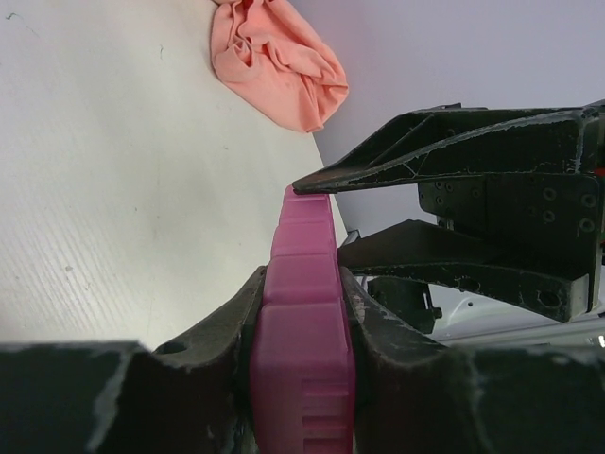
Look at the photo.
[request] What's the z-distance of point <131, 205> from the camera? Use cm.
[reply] Roughly 26.9 cm
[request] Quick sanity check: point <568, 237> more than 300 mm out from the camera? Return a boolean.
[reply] False
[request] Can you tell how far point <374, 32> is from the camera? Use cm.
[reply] Roughly 67.1 cm
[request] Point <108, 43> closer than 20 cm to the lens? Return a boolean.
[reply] False
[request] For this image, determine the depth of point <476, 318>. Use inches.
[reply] Roughly 27.0 in
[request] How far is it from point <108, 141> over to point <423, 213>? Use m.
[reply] Roughly 0.606 m
